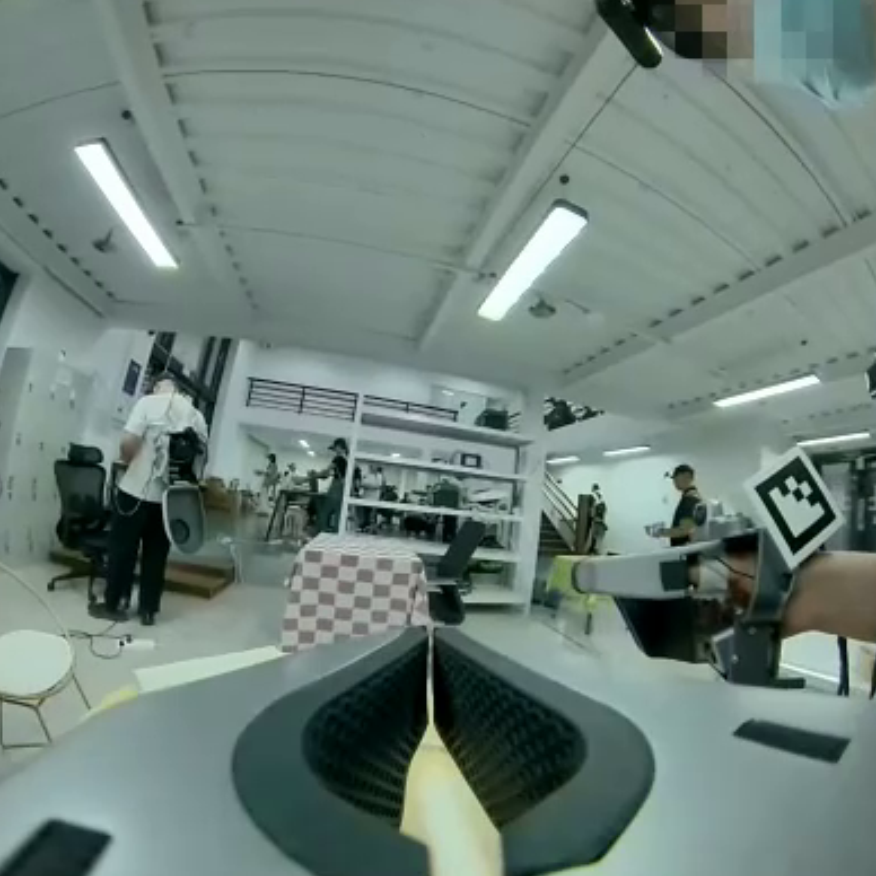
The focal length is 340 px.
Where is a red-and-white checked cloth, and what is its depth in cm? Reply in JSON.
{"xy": [353, 585], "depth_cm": 165.8}
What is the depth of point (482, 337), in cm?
376.8
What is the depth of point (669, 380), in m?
3.963
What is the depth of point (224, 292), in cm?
274.9
